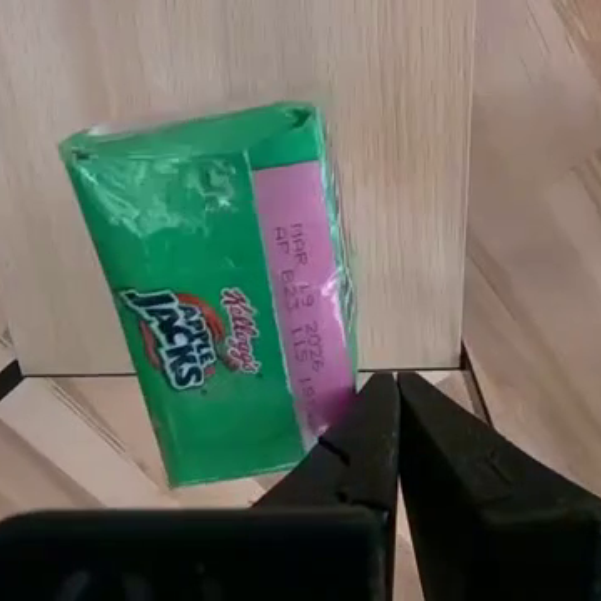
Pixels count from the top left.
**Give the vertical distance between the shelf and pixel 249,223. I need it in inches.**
4.8

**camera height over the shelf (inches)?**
8.3

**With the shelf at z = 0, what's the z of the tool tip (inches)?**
4.6

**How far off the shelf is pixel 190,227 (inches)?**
4.8

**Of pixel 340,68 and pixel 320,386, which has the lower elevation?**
pixel 340,68

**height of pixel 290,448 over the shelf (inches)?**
4.9

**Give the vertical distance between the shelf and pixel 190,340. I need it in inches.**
4.9

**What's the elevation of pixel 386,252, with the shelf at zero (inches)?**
0.0

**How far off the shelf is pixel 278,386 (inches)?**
4.9

